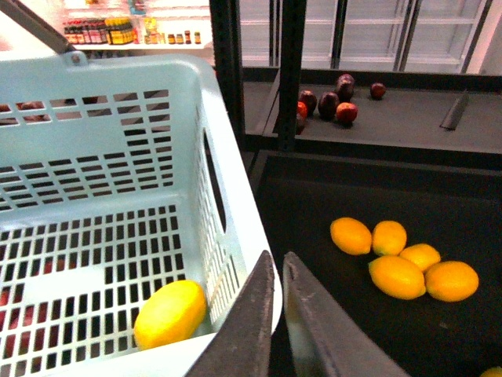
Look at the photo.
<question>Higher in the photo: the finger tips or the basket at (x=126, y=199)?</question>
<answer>The basket at (x=126, y=199)</answer>
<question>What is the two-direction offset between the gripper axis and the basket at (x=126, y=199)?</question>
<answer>Left 7.0 inches / down 6.0 inches</answer>
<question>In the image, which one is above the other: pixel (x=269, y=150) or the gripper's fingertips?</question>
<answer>Pixel (x=269, y=150)</answer>
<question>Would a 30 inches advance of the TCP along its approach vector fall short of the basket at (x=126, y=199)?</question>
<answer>Nope</answer>
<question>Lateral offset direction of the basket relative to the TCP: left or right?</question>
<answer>Left</answer>
